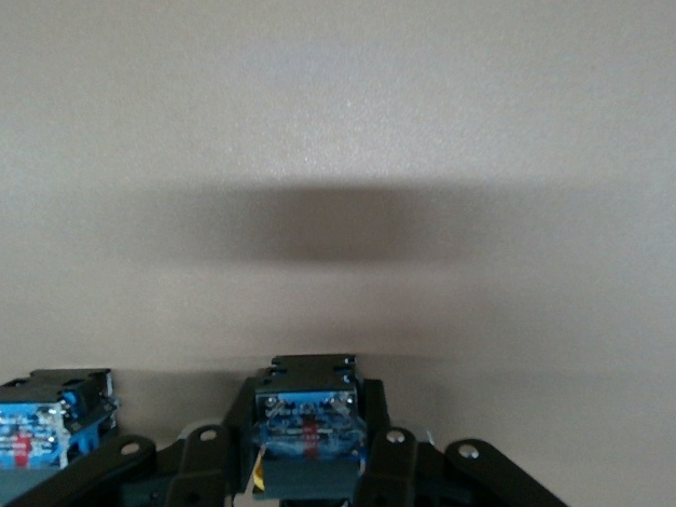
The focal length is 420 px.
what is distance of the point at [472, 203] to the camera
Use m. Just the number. 0.150
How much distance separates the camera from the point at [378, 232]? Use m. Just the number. 0.153
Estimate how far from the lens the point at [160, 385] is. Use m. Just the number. 0.168
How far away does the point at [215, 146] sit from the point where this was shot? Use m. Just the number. 0.152
